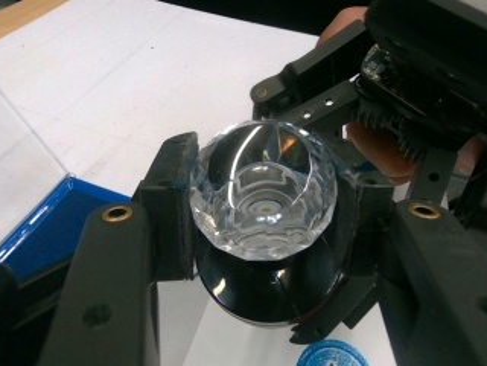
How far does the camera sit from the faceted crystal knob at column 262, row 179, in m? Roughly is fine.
0.09 m.
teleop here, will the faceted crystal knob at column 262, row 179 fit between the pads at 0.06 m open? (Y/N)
Y.
